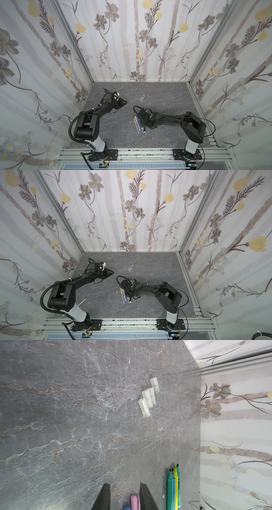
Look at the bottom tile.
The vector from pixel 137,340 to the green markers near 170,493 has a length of 365 mm.
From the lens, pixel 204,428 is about 766 mm away.
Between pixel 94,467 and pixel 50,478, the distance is 56 mm.
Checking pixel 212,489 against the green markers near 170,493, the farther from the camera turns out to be pixel 212,489.
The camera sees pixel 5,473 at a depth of 102 mm.
